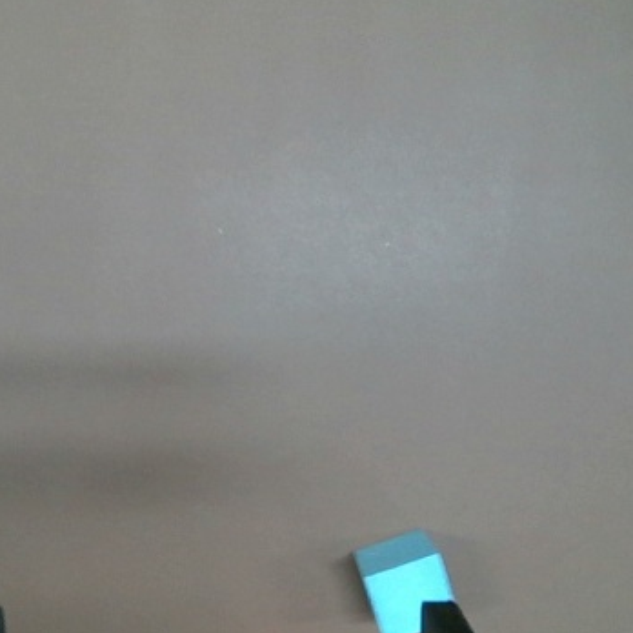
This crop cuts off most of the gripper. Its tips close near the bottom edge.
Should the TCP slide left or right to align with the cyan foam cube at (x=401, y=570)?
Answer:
right
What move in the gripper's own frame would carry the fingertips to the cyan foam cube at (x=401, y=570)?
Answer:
123 mm right, 152 mm down, 370 mm forward
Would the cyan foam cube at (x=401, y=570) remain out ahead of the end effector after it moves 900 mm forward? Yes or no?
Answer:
no
